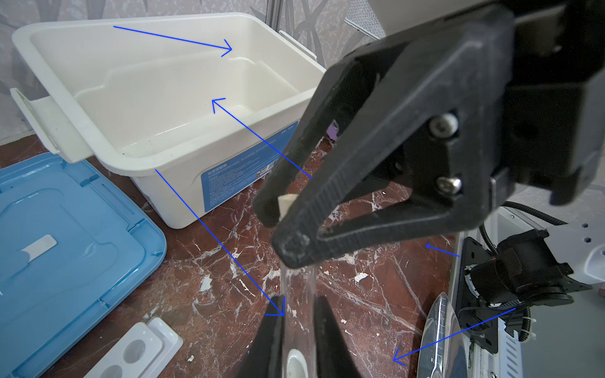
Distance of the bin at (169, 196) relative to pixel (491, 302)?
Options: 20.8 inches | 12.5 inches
20.8 inches
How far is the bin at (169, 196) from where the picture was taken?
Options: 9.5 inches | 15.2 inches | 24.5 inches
9.5 inches
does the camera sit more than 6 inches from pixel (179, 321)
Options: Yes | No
Yes
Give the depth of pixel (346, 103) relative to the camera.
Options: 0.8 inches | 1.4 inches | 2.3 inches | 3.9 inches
3.9 inches
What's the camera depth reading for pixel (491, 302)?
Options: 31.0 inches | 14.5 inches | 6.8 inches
14.5 inches
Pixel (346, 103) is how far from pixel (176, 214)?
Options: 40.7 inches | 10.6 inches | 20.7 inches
10.6 inches
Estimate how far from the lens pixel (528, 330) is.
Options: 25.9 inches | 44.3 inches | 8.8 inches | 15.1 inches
15.1 inches
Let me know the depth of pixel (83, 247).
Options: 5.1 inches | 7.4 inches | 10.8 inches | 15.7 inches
10.8 inches
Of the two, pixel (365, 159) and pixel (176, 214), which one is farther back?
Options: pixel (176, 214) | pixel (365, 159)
pixel (176, 214)
